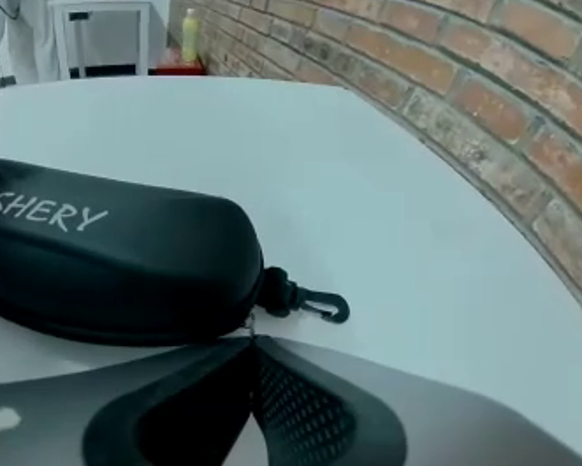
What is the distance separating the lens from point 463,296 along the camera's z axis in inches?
7.56

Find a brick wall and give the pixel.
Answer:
[540,34]

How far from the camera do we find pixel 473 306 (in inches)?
7.40

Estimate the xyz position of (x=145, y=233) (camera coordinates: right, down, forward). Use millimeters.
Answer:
(-50, 1, 83)

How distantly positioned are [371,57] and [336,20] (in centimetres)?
12.9

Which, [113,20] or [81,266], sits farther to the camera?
[113,20]

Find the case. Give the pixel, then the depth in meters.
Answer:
(97, 255), 0.070 meters

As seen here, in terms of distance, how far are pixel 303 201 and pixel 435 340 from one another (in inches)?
5.35

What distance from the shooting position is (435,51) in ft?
1.05

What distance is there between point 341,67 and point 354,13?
108 mm

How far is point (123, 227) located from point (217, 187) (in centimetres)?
11.8

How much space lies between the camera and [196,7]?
3.479 ft

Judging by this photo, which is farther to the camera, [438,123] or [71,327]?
[438,123]

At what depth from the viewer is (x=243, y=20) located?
71.8 centimetres

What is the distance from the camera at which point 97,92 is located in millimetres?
237

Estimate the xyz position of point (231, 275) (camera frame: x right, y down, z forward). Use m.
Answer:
(-0.021, 0.015, 0.091)

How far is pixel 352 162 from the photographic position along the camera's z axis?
0.28 meters

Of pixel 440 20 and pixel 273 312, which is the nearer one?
pixel 273 312

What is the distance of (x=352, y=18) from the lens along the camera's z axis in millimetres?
410

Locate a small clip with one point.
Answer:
(312, 298)
